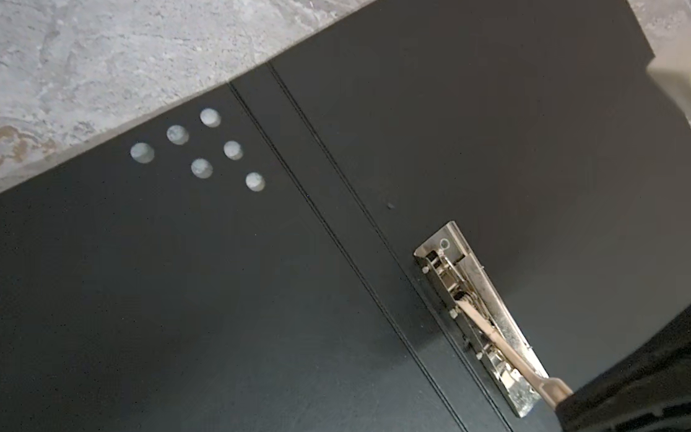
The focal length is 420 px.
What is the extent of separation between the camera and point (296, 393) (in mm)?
171

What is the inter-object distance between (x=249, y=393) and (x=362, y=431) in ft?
0.169

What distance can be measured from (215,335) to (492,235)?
142 millimetres

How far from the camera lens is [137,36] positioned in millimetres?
188

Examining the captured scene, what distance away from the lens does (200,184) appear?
0.180 meters

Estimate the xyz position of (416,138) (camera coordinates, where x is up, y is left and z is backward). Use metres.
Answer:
(0.035, -0.036, -0.214)

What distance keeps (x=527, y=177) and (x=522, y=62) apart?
6.3 cm

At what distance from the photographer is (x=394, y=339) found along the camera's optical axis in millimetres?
188

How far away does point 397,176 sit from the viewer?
206mm

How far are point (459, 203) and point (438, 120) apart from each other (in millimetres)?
41

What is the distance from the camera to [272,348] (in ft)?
0.568

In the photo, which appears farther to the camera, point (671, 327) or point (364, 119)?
point (364, 119)

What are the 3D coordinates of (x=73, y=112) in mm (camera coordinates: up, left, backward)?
(35, 101, -175)

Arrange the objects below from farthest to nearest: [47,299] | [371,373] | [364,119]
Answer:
1. [364,119]
2. [371,373]
3. [47,299]

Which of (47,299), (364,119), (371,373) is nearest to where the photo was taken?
(47,299)

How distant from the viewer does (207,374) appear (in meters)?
0.164

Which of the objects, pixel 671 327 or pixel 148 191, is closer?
pixel 671 327

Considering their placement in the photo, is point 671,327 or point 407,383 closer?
point 671,327

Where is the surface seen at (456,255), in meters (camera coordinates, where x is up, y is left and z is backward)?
(-0.019, -0.056, -0.205)

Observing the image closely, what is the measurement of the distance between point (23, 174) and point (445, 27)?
198 millimetres

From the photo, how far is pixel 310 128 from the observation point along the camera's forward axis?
0.199 meters

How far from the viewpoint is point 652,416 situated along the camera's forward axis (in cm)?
11.2

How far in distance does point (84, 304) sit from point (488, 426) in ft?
0.598
